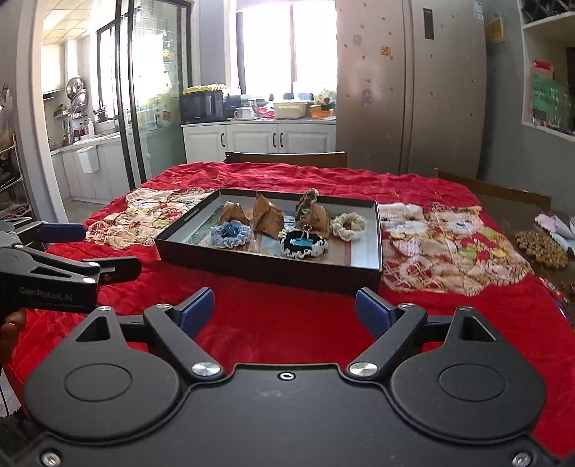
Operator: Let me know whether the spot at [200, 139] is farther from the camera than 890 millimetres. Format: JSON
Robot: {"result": true}
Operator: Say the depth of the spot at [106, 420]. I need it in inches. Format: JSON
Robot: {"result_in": 1.2}
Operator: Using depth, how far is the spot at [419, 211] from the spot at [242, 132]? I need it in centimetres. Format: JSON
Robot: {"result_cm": 179.7}
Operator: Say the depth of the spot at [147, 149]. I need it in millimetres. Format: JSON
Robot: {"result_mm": 1975}
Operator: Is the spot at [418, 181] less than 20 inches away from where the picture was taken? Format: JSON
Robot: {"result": false}
